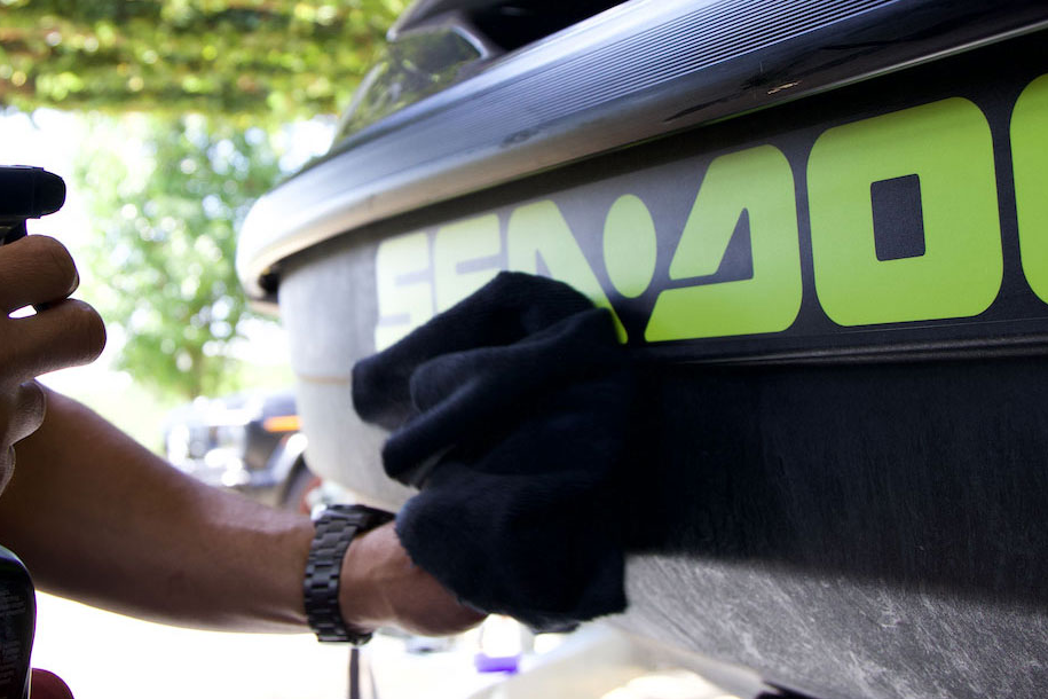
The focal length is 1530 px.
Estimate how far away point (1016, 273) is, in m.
0.567
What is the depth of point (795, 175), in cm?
63.3
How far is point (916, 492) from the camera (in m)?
0.625
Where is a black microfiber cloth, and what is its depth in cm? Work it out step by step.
Position in the image: (509, 448)
Endpoints: (481, 288), (541, 627)
Size in the image = √((541 − 481)² + (627 − 288)²) = 344 px
Actual size ≈ 17.1 cm
Depth = focal length × actual size ÷ size in the image = 1530 × 17.1 ÷ 344 = 76.1 cm
